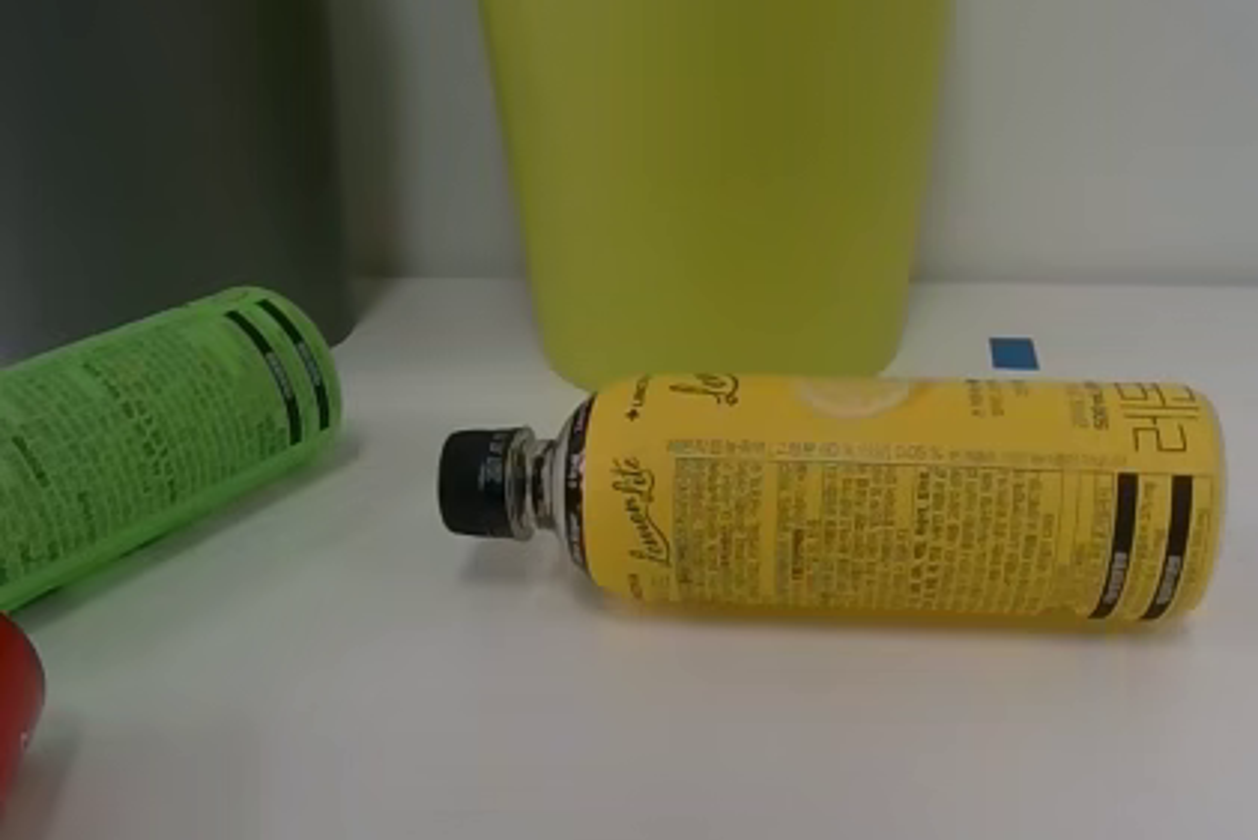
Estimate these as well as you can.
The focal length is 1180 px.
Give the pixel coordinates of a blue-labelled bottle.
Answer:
No blue-labelled bottle in view
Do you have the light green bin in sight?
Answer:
Yes
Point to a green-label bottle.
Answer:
<147, 437>
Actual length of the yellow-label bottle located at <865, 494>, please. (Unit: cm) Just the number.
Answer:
20.5
